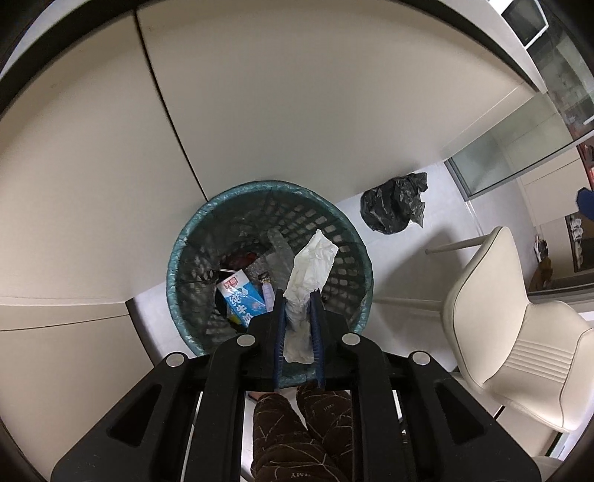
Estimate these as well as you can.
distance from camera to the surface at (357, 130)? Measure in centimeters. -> 29.7 centimeters
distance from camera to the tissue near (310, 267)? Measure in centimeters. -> 12.7 centimeters
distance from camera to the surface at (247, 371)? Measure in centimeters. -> 6.8 centimeters
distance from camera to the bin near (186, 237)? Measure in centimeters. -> 27.4 centimeters
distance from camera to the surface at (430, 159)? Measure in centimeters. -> 76.8 centimeters
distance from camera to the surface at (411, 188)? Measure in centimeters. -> 77.8 centimeters
